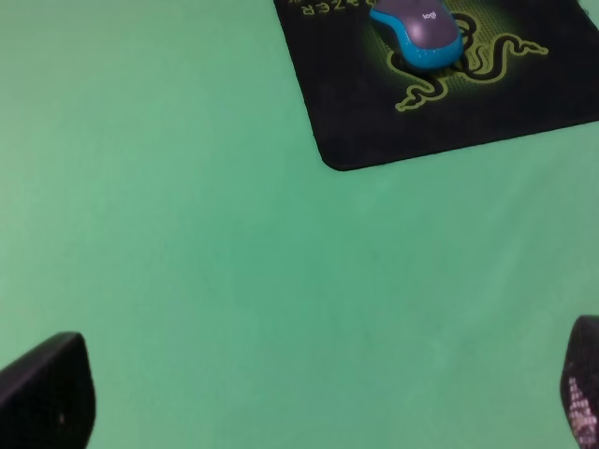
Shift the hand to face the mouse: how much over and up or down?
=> Right 3.8 inches and up 1.6 inches
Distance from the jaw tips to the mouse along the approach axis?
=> 15.9 inches
